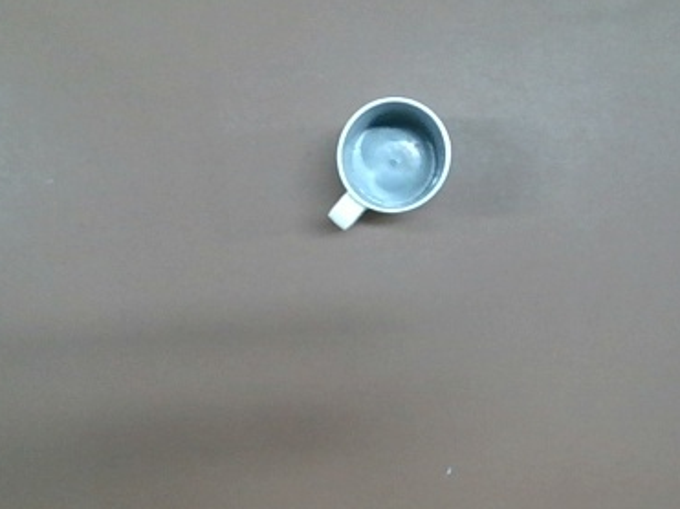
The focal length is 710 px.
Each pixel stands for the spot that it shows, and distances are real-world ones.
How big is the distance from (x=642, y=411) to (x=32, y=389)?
0.561 metres

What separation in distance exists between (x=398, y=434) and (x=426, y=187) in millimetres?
226

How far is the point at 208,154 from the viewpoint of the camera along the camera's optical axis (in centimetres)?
63.4

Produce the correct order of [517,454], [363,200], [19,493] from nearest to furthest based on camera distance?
[363,200], [517,454], [19,493]

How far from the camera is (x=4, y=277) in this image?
65.9cm

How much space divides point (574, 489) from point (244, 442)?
308mm

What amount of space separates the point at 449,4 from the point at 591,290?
270mm

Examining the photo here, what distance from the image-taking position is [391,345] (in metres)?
0.631

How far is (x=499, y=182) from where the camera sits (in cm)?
61.2

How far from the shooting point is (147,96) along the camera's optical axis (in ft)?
2.081

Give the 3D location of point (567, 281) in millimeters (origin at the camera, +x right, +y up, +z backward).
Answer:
(199, -23, -612)

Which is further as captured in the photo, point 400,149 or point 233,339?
point 233,339

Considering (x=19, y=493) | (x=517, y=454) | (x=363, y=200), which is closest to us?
(x=363, y=200)

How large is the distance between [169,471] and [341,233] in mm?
276

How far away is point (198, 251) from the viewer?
2.103 feet

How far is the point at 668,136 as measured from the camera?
595 millimetres

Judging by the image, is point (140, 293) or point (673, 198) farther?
point (140, 293)

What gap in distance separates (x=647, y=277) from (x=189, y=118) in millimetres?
421

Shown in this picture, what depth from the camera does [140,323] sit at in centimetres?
65.0

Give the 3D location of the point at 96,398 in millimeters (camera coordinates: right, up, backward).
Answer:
(-225, -134, -660)

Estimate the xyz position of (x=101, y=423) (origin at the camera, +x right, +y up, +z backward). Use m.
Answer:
(-0.222, -0.159, -0.661)

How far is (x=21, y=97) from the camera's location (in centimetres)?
64.5
